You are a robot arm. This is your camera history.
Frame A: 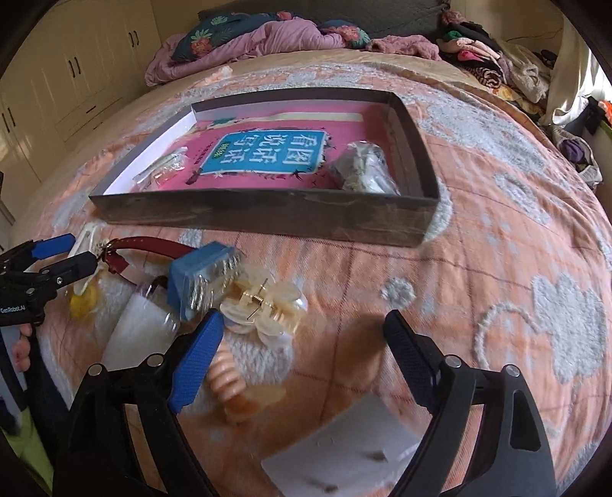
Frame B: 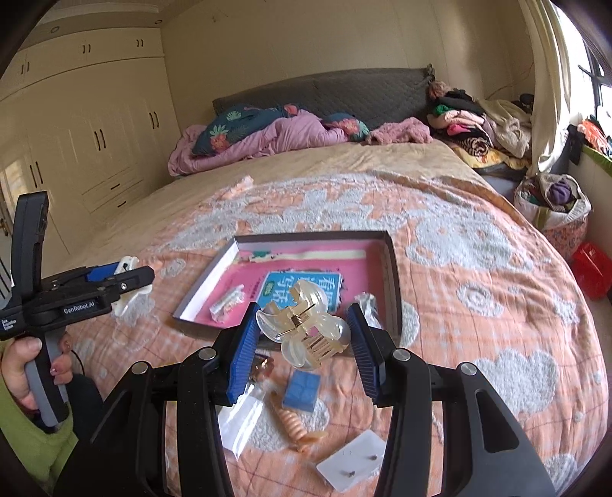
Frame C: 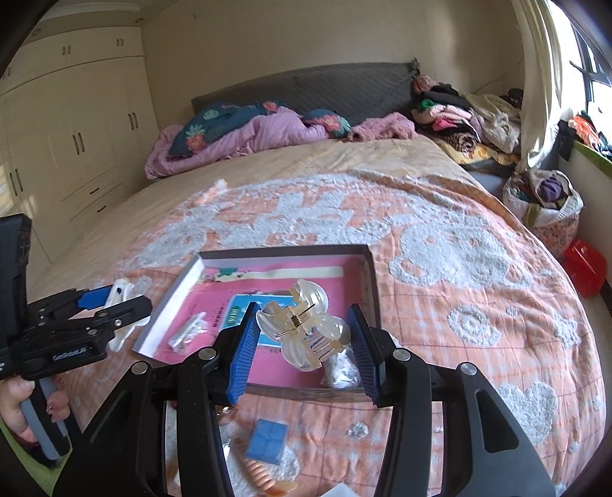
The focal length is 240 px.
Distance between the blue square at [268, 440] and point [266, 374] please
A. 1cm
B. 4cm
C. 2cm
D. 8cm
D
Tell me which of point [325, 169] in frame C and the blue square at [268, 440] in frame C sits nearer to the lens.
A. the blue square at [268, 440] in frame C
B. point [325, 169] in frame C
A
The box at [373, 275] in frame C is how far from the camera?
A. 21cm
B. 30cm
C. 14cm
B
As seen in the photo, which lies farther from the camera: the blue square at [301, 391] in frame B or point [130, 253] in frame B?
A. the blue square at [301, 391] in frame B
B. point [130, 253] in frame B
B
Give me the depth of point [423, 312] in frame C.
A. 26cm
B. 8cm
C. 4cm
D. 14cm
A
